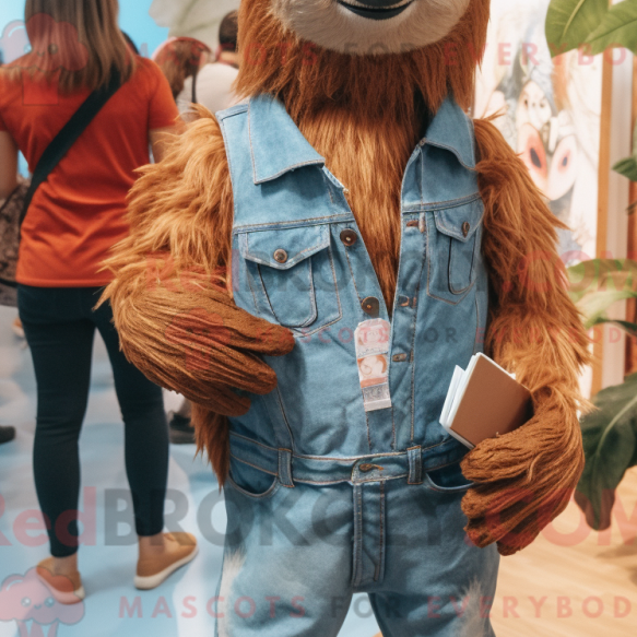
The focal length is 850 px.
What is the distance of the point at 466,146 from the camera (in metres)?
1.06

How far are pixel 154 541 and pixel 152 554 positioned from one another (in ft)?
0.10

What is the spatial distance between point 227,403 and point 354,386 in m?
0.15

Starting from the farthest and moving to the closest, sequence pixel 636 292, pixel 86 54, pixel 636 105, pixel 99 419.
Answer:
1. pixel 99 419
2. pixel 636 105
3. pixel 636 292
4. pixel 86 54

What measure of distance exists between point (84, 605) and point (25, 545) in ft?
1.21

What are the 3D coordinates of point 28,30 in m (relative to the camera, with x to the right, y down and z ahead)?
(-0.61, -0.61, 1.79)

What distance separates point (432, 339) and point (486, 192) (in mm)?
223

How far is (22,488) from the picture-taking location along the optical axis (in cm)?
266

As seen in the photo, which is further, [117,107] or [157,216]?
[117,107]

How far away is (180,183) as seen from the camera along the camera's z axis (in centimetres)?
105

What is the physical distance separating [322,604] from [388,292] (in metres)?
0.38

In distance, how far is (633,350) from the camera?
2898 millimetres

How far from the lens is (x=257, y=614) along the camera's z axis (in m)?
1.04

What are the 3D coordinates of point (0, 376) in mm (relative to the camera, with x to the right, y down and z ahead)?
(-1381, 250, 3779)

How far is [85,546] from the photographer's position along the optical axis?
228 centimetres

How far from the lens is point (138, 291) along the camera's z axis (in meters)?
1.00

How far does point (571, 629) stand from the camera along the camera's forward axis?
1.94 meters

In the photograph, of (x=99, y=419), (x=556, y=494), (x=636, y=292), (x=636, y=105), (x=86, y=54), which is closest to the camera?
(x=556, y=494)

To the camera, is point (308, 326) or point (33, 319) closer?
point (308, 326)

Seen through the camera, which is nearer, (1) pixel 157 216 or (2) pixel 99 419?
(1) pixel 157 216

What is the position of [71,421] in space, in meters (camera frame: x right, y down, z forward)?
(-0.55, 0.23, 1.95)

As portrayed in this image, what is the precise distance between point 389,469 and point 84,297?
3.46 ft

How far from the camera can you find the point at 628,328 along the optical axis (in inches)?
89.2
